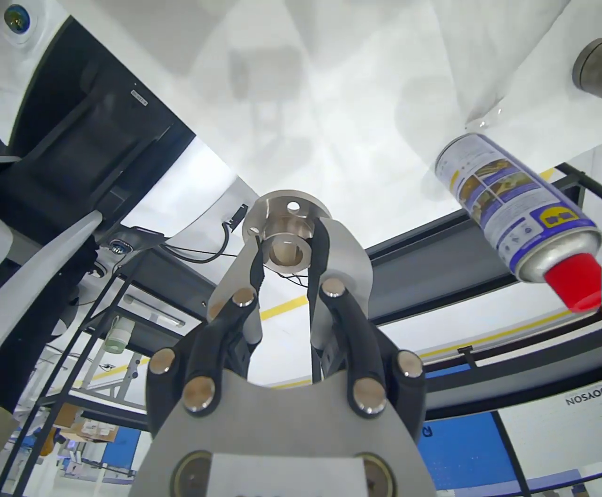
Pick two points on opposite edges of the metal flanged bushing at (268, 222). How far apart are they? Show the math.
Actual size ~ 3.5 cm
Edge pixels: (248, 213), (306, 239)
Size in pixels = sqrt((306 - 248)**2 + (239 - 213)**2) = 64 px
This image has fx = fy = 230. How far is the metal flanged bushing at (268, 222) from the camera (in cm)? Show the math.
Depth = focal length * actual size / size in pixels = 230 * 3.5 / 64 = 12.6 cm
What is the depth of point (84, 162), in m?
0.51
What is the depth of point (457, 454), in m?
1.64
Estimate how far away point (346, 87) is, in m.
0.22
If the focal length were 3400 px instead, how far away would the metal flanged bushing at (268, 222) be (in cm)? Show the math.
Depth = focal length * actual size / size in pixels = 3400 * 3.5 / 64 = 185.9 cm
